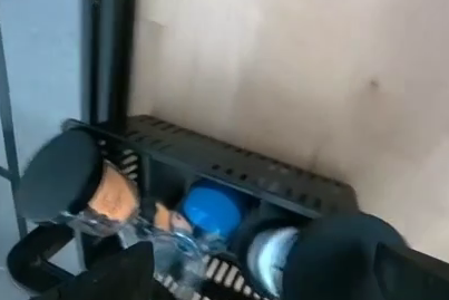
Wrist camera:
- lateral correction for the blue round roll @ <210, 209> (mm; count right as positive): -20
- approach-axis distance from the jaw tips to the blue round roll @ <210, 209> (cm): 7
